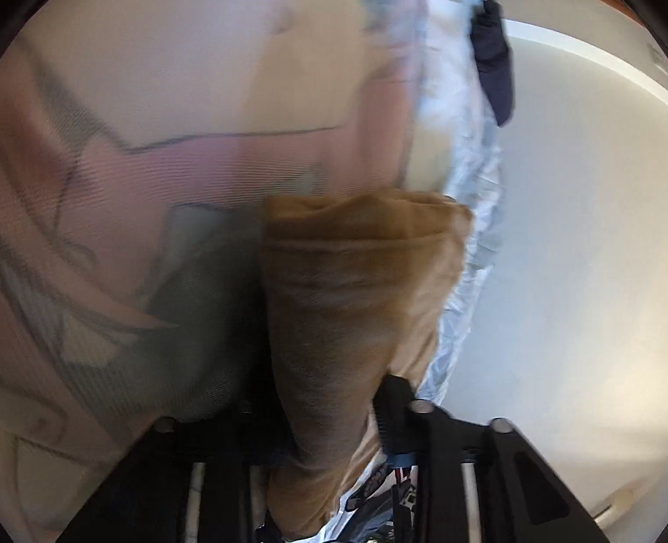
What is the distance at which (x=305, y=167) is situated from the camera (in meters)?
0.08

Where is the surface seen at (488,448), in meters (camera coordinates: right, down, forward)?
(0.046, 0.052, 0.058)

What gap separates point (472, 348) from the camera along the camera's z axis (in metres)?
0.99

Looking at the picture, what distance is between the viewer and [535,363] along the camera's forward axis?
850 mm

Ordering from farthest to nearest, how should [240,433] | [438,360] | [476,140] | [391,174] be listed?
1. [438,360]
2. [476,140]
3. [391,174]
4. [240,433]

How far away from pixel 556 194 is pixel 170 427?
105.5 centimetres

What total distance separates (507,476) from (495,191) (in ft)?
1.59

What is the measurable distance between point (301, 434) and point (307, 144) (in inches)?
3.53

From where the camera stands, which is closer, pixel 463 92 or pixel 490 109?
pixel 463 92

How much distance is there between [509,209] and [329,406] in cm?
96.2

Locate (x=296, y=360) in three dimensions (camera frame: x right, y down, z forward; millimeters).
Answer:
(-10, 24, 69)

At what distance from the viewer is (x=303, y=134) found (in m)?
0.07

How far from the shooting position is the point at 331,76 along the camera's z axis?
71 mm

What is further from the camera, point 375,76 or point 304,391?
point 375,76

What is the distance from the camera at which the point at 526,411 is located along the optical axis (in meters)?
0.91

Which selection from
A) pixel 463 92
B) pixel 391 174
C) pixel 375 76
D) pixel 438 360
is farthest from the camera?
pixel 438 360

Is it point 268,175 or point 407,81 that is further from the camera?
point 407,81

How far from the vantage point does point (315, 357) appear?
0.07 metres

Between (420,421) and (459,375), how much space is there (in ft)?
3.92

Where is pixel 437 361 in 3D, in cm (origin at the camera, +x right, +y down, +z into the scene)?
(24.2, 20.8, 57.4)

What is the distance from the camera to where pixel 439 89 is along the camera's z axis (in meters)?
0.15

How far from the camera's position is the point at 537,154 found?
65.9 centimetres
